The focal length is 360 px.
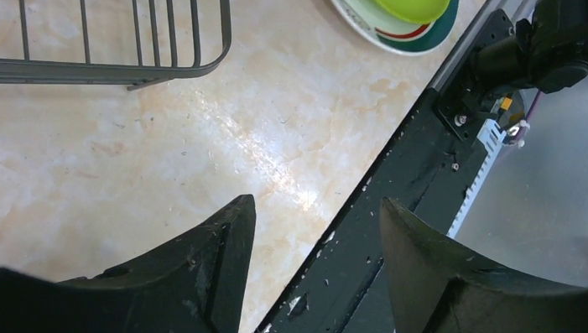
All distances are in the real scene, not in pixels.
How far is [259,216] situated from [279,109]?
0.092 meters

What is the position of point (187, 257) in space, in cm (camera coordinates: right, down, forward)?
(-2.4, 2.1, 8.5)

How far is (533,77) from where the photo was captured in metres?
0.350

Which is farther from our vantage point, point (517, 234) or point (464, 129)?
point (517, 234)

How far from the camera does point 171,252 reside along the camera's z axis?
9.0 cm

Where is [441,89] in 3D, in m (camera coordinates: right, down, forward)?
(0.168, -0.088, 0.401)

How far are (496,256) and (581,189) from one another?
0.774 ft

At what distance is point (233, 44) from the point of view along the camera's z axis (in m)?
0.297

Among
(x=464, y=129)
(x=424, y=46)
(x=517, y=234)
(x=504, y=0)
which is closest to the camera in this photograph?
(x=424, y=46)

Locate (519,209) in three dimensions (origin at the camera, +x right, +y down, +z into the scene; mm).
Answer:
(293, 56, 452)

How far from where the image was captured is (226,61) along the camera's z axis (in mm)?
294

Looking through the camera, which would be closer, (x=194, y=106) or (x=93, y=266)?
(x=93, y=266)

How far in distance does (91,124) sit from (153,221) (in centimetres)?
7.7

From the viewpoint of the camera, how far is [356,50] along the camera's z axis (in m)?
0.354

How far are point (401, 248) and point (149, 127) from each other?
0.701 ft

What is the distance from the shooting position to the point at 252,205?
14.8cm

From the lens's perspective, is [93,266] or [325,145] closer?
[93,266]

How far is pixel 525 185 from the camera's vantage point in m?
0.461

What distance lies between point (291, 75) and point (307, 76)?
1.6 cm

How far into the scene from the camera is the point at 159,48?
272 mm

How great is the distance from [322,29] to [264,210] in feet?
0.579

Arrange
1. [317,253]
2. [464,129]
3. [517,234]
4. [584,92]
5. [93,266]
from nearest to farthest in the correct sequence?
[93,266] < [317,253] < [464,129] < [517,234] < [584,92]

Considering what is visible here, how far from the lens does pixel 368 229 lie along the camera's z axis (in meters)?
0.343
